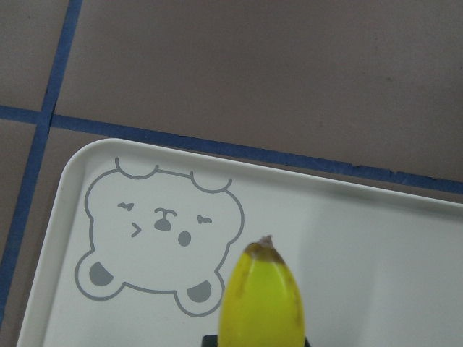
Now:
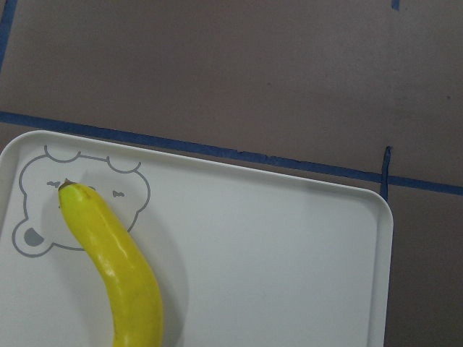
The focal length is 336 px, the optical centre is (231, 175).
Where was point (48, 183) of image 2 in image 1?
[119, 205]
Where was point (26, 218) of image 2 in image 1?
[92, 250]
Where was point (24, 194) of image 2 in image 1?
[91, 219]
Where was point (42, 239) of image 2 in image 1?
[111, 277]
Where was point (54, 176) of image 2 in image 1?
[127, 196]
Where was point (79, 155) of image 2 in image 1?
[157, 169]
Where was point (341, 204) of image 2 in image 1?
out of view
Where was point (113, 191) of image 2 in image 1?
[199, 217]
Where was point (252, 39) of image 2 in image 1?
[366, 23]
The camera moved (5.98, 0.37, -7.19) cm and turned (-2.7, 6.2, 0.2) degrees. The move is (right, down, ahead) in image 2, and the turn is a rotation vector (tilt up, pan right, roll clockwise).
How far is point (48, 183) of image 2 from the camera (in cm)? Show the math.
Same point in image 1: (119, 205)
Lens distortion: small
With the camera's turn undone = (119, 205) rotated by (2.7, -6.2, -0.2) degrees = (77, 191)
Parallax in x = 77 − 48 = 29 px
Pixels from centre = 77 − 231 = -154 px
Depth = (focal length × move right − pixels from centre × move ahead) ÷ parallax = (336 × 5.98 − (-154) × (-7.19)) ÷ 29 = (2009.28 − 1107.26) ÷ 29 = 902.02 ÷ 29 = 31.1 cm
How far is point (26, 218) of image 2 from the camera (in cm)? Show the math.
Same point in image 1: (92, 250)
Lens distortion: small
With the camera's turn undone = (92, 250) rotated by (2.7, -6.2, -0.2) degrees = (49, 238)
Parallax in x = 49 − 26 = 23 px
Pixels from centre = 49 − 231 = -182 px
Depth = (focal length × move right − pixels from centre × move ahead) ÷ parallax = (336 × 5.98 − (-182) × (-7.19)) ÷ 23 = (2009.28 − 1308.58) ÷ 23 = 700.7 ÷ 23 = 30.5 cm
